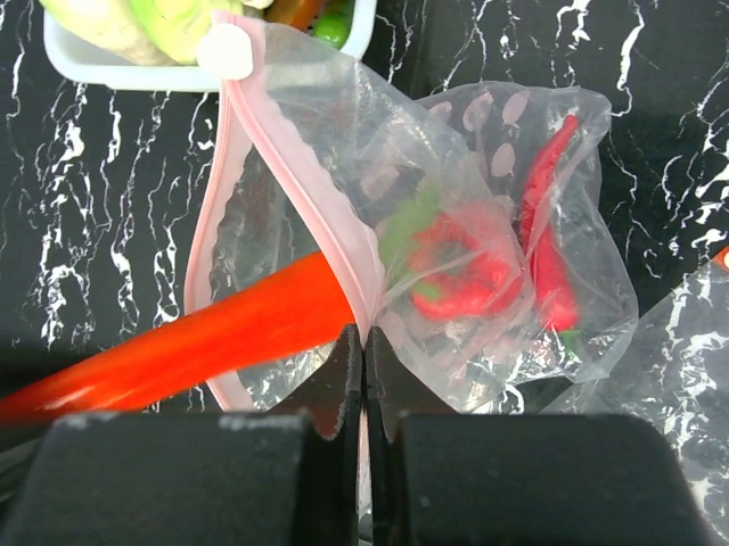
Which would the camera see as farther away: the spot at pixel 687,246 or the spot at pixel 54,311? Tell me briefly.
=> The more distant is the spot at pixel 54,311.
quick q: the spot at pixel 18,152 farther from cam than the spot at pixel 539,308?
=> yep
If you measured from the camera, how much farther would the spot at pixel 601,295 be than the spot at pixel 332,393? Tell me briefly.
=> It's 9.6 in farther away.
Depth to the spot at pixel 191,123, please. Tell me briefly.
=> 17.0 in, roughly.
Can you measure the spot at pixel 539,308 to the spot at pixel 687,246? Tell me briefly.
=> Roughly 4.9 in in a straight line.
